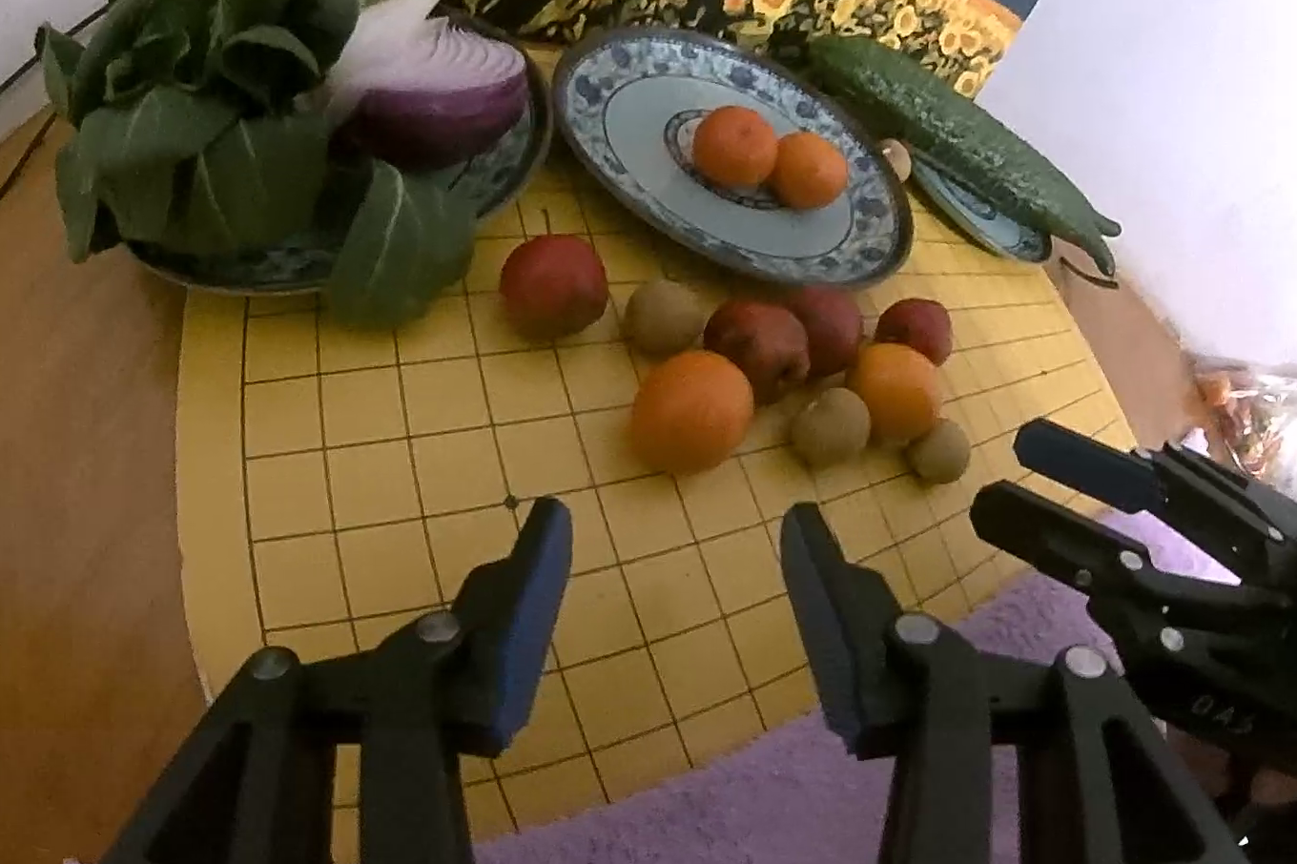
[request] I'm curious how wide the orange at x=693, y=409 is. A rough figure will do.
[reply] 0.03 meters
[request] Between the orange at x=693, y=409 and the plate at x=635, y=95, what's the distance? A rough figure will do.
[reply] 0.17 meters
